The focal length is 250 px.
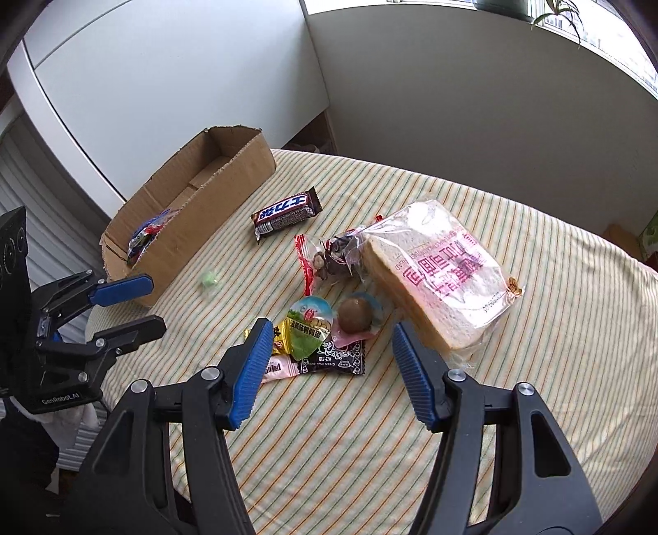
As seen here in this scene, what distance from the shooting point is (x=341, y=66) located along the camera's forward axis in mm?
549

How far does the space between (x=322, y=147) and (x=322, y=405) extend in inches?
31.22

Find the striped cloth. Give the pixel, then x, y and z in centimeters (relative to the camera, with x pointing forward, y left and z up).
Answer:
(370, 453), at (13.4, -2.8, -13.1)

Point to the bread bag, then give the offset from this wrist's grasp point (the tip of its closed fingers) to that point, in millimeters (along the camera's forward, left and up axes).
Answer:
(444, 268), offset (24, -73, 31)

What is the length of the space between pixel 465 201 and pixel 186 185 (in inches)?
16.11

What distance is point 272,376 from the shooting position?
6.96 inches

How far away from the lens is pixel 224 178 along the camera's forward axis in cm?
25.6

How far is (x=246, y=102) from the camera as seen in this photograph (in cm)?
45.5

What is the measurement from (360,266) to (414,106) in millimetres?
577

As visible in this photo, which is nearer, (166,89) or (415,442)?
(415,442)

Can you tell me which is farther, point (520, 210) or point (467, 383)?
point (520, 210)

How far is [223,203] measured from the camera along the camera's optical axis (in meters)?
0.275

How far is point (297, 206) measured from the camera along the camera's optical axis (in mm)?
248

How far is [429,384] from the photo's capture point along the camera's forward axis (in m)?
0.068

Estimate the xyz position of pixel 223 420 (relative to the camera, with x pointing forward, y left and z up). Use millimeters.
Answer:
(59, 31, -47)

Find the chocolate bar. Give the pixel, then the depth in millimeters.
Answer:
[286,214], 247 millimeters

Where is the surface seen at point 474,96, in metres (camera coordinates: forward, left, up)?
(0.434, -0.342, 0.387)

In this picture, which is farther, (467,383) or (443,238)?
(443,238)

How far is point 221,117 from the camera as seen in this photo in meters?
0.423

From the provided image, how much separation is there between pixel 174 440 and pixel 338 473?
0.506ft

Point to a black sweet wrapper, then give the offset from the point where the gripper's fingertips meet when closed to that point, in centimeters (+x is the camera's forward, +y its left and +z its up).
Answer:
[333, 358], offset (4.5, -0.2, -3.5)
